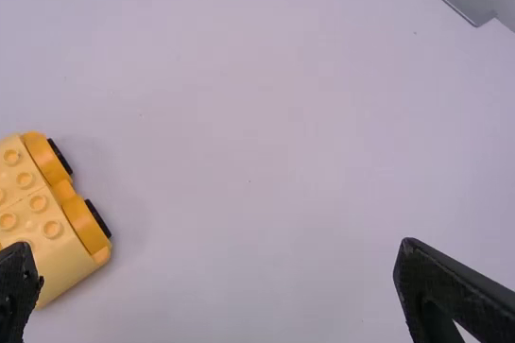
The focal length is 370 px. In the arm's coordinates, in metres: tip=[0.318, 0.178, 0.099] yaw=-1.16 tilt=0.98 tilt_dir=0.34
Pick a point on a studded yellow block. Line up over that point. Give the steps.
Studded yellow block: pixel (14, 193)
Going straight down, the gripper lands at: (191, 303)
Offset right in the picture ≈ -0.096 m
Offset up in the picture ≈ 0.048 m
Picture right, in the arm's axes = (cos(yaw), sin(yaw)) = (cos(-1.16), sin(-1.16)) = (0.399, -0.917)
Picture up, in the arm's axes = (-sin(yaw), cos(yaw)) = (0.917, 0.399)
Move = offset right × picture right + offset up × picture up = -0.096 × (0.399, -0.917) + 0.048 × (0.917, 0.399) = (0.006, 0.107) m
Target = tip + move = (0.318, 0.178) + (0.006, 0.107) = (0.324, 0.285) m
Distance to move = √(0.006² + 0.107²) = 0.107 m
Lined up already (within 0.02 m)? 0.107 ≥ 0.02, so no
